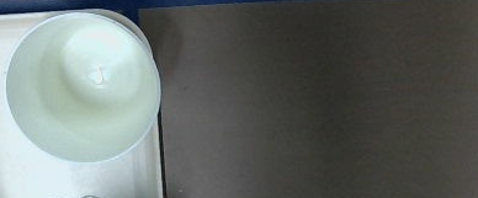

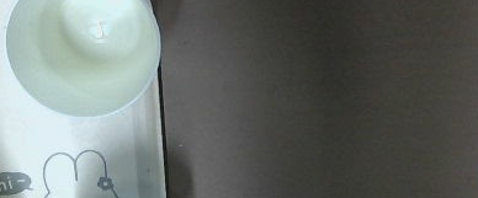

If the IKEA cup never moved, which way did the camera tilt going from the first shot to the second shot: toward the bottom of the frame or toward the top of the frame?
toward the bottom of the frame

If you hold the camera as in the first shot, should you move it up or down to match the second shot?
down

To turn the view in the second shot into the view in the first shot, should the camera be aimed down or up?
up

